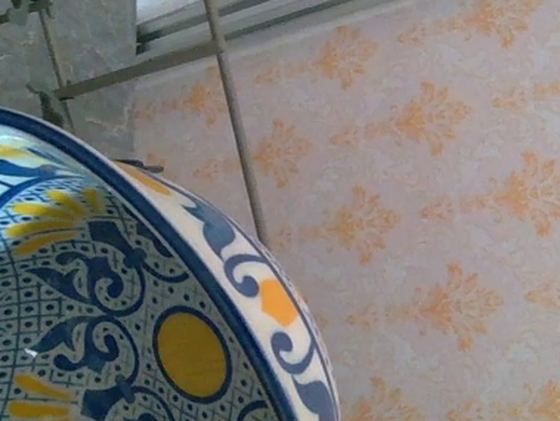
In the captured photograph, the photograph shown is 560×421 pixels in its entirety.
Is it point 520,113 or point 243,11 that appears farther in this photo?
point 243,11

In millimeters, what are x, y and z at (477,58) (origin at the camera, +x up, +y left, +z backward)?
(112, -146, -424)

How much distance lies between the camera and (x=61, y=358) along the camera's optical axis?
0.15m

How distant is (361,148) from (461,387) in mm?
191

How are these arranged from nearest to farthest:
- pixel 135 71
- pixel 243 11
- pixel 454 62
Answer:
1. pixel 135 71
2. pixel 454 62
3. pixel 243 11

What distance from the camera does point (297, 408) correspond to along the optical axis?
73mm

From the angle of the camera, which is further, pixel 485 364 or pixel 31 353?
pixel 485 364

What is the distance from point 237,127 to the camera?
9.82 inches

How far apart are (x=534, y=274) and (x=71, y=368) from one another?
0.31m

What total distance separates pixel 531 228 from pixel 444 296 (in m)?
0.07

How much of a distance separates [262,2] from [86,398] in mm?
402

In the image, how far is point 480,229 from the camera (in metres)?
0.39

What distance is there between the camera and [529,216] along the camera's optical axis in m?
0.38

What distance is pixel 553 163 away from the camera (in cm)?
38.0

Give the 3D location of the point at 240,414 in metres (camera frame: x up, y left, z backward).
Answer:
(-0.047, 0.009, -0.131)

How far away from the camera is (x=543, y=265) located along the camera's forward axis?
364 millimetres

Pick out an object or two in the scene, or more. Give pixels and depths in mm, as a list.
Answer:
- blue-and-orange bowl (101, 353): 151 mm

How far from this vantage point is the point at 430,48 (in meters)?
0.44
